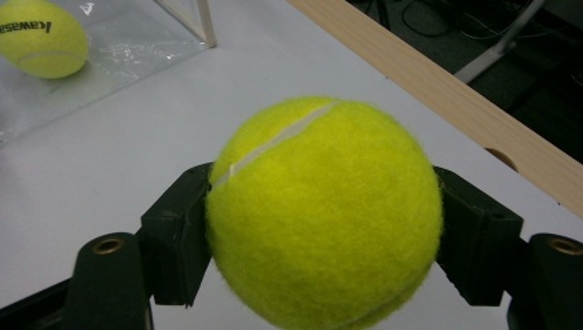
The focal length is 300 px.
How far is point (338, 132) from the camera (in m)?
0.071
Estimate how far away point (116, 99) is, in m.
0.285
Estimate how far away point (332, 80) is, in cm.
32.6
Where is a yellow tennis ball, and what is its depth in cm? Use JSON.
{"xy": [325, 220], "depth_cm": 6.6}
